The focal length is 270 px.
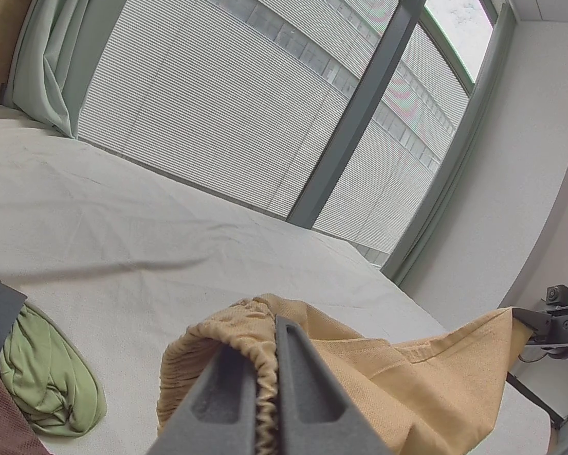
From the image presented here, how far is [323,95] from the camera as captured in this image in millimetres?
1357

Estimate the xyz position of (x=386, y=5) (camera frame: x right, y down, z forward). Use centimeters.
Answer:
(69.1, -135.8, 127.5)

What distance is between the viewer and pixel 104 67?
0.780m

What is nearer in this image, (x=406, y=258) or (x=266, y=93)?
(x=266, y=93)

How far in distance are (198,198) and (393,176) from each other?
4.484ft

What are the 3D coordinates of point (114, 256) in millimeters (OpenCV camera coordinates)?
(-317, 63, 450)

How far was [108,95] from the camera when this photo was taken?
2.764 feet

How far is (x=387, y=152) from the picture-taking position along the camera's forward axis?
1.664 metres

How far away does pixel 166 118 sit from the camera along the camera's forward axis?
1.010 meters

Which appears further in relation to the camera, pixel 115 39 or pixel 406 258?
pixel 406 258

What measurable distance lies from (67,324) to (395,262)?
6.900ft

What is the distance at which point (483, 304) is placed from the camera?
1633mm

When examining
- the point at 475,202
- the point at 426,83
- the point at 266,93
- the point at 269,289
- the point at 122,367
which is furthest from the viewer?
the point at 475,202

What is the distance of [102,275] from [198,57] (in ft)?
3.223

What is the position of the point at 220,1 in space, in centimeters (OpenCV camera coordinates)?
(-26.3, -96.4, 87.0)

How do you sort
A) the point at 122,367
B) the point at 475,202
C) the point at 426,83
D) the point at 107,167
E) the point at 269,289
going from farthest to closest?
the point at 475,202, the point at 426,83, the point at 107,167, the point at 269,289, the point at 122,367

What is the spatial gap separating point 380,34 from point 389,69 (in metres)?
0.276

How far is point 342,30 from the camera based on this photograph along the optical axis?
48.06 inches

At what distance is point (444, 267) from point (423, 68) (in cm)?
144.6

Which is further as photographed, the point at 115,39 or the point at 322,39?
the point at 322,39

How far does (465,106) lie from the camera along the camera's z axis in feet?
6.311

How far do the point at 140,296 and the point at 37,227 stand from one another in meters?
0.231

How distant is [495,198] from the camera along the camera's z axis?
168.2 centimetres
